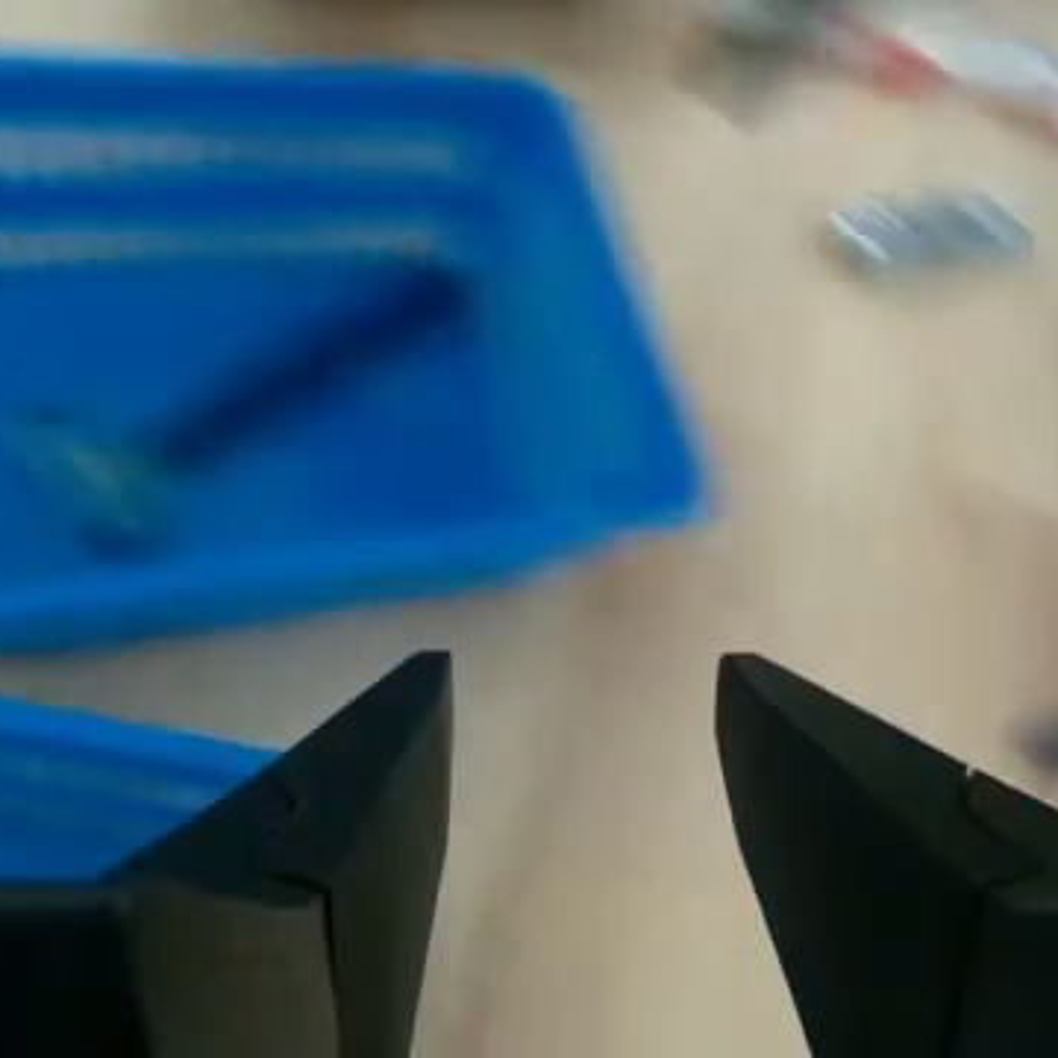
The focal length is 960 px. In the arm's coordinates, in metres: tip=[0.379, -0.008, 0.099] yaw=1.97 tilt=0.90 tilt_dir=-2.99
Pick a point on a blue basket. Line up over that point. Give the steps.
Blue basket: pixel (74, 221)
Where the gripper would land: (413, 867)
Error right in the picture ≈ -0.090 m
Error up in the picture ≈ 0.132 m
Picture right, in the arm's axes = (cos(yaw), sin(yaw)) = (cos(1.97), sin(1.97)) = (-0.389, 0.921)
Picture up, in the arm's axes = (-sin(yaw), cos(yaw)) = (-0.921, -0.389)
Move = error right × picture right + error up × picture up = -0.090 × (-0.389, 0.921) + 0.132 × (-0.921, -0.389) = (-0.087, -0.134) m
Goal = tip + move = (0.379, -0.008) + (-0.087, -0.134) = (0.292, -0.142) m
Length of the move = √((-0.087)² + (-0.134)²) = 0.160 m
Lined up to begin with (within 0.02 m)? 0.160 ≥ 0.02, so no
